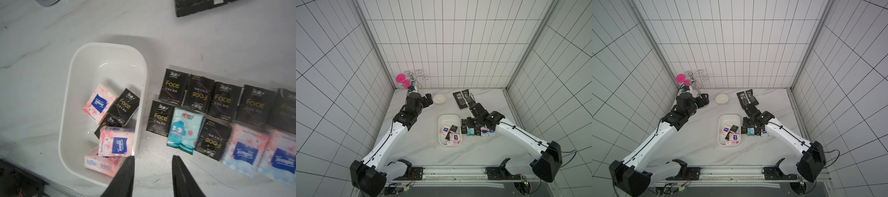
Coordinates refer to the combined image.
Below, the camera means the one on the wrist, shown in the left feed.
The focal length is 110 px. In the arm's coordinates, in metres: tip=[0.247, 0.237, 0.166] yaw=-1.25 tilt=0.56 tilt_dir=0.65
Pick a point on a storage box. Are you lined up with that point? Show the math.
Storage box: pixel (81, 68)
Where the gripper would land: (167, 131)
Error right in the picture ≈ -0.187 m
Error up in the picture ≈ 0.122 m
Picture right, in the arm's axes = (cos(yaw), sin(yaw)) = (cos(-1.25), sin(-1.25)) = (0.315, -0.949)
Picture up, in the arm's axes = (-sin(yaw), cos(yaw)) = (0.949, 0.315)
Move = error right × picture right + error up × picture up = -0.187 × (0.315, -0.949) + 0.122 × (0.949, 0.315) = (0.057, 0.216) m
Target = tip + move = (0.247, 0.237) + (0.057, 0.216) = (0.304, 0.453) m
Length of the move = √(0.057² + 0.216²) = 0.223 m
Lined up (within 0.02 m)? 0.223 ≥ 0.02, so no
